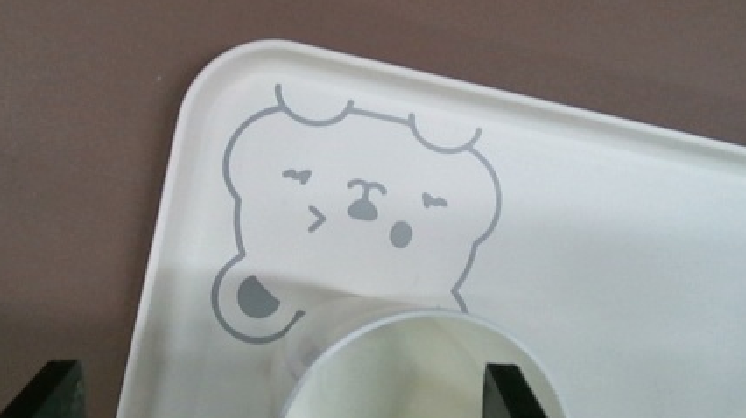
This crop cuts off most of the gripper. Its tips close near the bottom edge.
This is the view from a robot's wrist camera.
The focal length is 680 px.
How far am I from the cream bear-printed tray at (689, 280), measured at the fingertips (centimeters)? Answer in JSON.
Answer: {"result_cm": 18.4}
